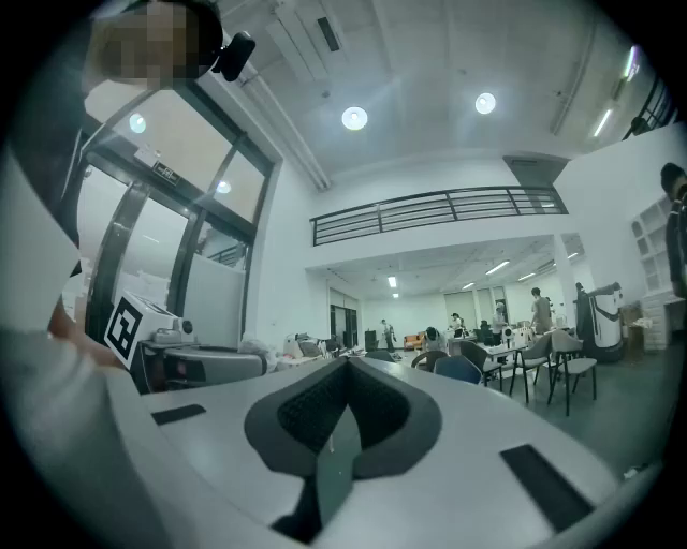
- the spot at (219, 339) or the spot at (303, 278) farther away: the spot at (303, 278)
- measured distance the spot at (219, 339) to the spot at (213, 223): 8 feet
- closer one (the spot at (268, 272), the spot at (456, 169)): the spot at (268, 272)
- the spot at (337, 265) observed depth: 16 feet
